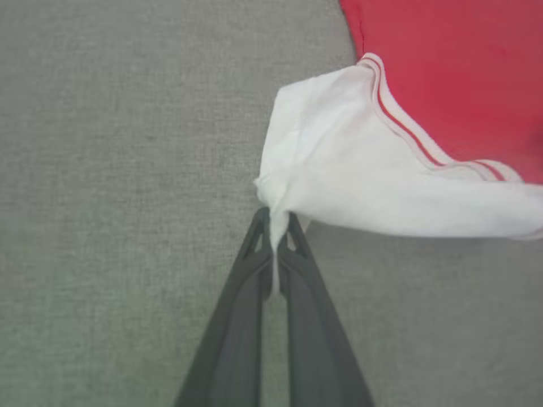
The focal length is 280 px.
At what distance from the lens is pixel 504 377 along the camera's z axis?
12.7 centimetres

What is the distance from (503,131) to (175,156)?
0.750 ft

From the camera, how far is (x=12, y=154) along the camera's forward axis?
14.8cm

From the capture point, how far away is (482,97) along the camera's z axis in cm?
19.8

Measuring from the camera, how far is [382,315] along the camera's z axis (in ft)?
0.44

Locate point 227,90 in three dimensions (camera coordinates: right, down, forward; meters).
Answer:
(-0.027, -0.070, 0.169)

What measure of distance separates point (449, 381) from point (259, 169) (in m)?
0.14

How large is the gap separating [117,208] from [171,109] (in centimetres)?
6.4

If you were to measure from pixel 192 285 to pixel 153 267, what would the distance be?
0.02 m

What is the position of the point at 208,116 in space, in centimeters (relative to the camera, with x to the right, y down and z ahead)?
(-3.6, -5.1, 16.1)

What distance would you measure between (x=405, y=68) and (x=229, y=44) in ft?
0.43

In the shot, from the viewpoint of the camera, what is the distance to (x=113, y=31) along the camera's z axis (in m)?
0.19

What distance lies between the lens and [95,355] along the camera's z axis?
0.12 m

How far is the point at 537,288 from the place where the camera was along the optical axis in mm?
141

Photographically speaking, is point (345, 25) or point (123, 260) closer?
point (123, 260)

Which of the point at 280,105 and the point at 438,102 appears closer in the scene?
the point at 280,105

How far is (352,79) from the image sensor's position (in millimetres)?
171

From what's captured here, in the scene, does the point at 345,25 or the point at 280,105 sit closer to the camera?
the point at 280,105

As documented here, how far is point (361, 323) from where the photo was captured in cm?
13.2

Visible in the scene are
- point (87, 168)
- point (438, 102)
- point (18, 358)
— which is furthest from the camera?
point (438, 102)

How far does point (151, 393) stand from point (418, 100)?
23.5cm

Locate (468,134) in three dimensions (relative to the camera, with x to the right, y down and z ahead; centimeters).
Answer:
(14.1, -4.9, 18.4)

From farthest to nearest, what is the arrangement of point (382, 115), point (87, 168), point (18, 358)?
point (382, 115)
point (87, 168)
point (18, 358)
